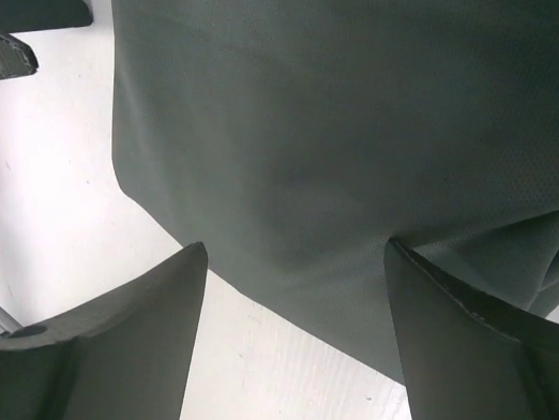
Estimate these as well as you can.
How far is the spot at <488, 249> from where the picture was taken in m? -> Roughly 0.142 m.
How far is the spot at <366, 297> from where the picture was taken in m? -> Roughly 0.180 m.
How far is the spot at <432, 252> from where the picture was taken in m? -> Roughly 0.152 m.
